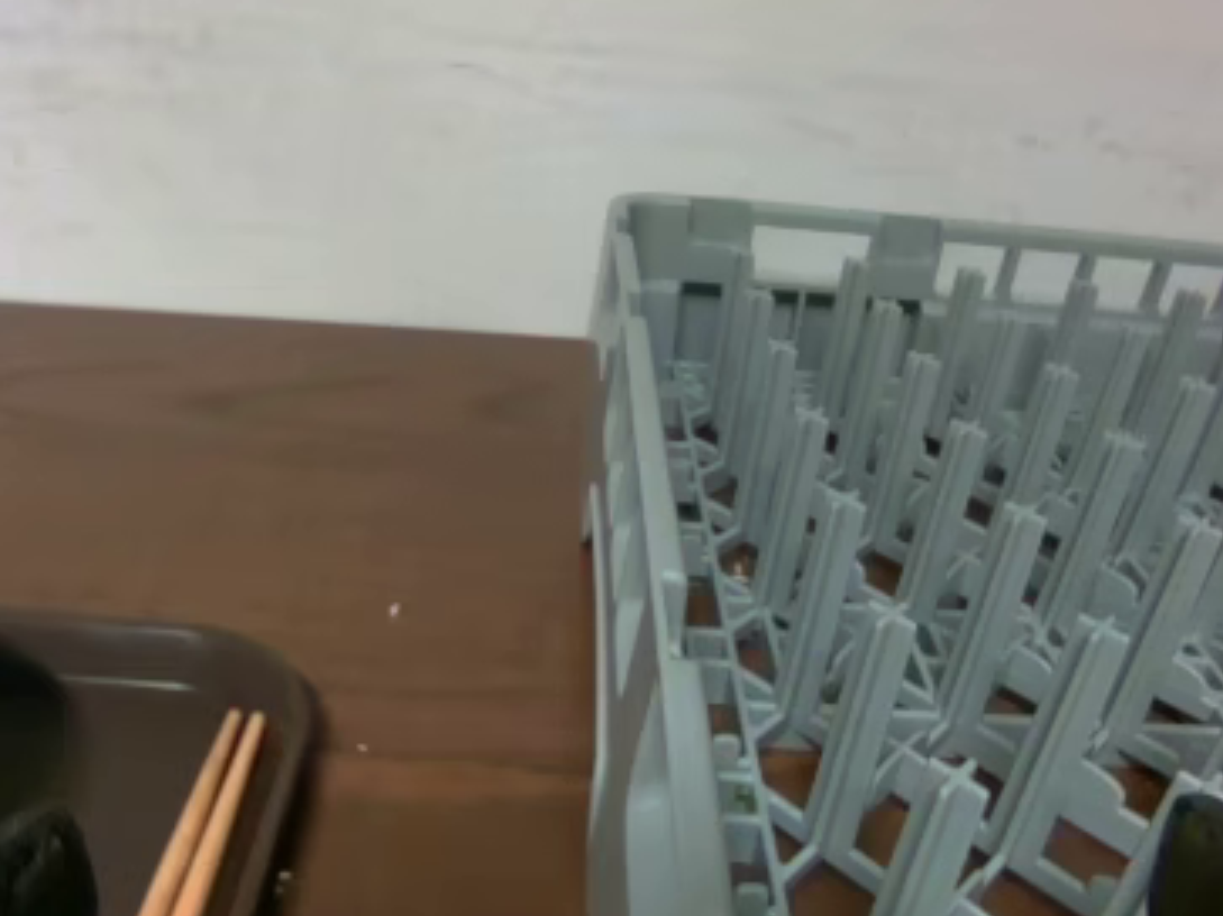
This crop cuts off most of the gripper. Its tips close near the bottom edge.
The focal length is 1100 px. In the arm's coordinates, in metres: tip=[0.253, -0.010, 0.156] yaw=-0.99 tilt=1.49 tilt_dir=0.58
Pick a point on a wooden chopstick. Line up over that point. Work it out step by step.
Wooden chopstick: at (183, 833)
Spot straight below the gripper: below the image
Error right in the image ~ -0.101 m
Error up in the image ~ 0.143 m
Image right, in the arm's axes = (cos(yaw), sin(yaw)) = (cos(-0.99), sin(-0.99)) = (0.549, -0.836)
Image up, in the arm's axes = (-sin(yaw), cos(yaw)) = (0.836, 0.549)
Move = error right * image right + error up * image up = -0.101 * (0.549, -0.836) + 0.143 * (0.836, 0.549) = (0.064, 0.163) m
Target = tip + move = (0.253, -0.010) + (0.064, 0.163) = (0.317, 0.153) m
Distance to move = sqrt(0.064**2 + 0.163**2) = 0.175 m
Lined up before the move (within 0.02 m)? 0.175 >= 0.02, so no
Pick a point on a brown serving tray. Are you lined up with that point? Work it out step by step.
Brown serving tray: at (109, 692)
Spot straight below the gripper: below the image
Error right in the image ~ -0.144 m
Error up in the image ~ 0.201 m
Image right, in the arm's axes = (cos(yaw), sin(yaw)) = (cos(-0.99), sin(-0.99)) = (0.549, -0.836)
Image up, in the arm's axes = (-sin(yaw), cos(yaw)) = (0.836, 0.549)
Move = error right * image right + error up * image up = -0.144 * (0.549, -0.836) + 0.201 * (0.836, 0.549) = (0.089, 0.231) m
Target = tip + move = (0.253, -0.010) + (0.089, 0.231) = (0.342, 0.221) m
Distance to move = sqrt(0.089**2 + 0.231**2) = 0.248 m
Lined up (within 0.02 m)? 0.248 >= 0.02, so no
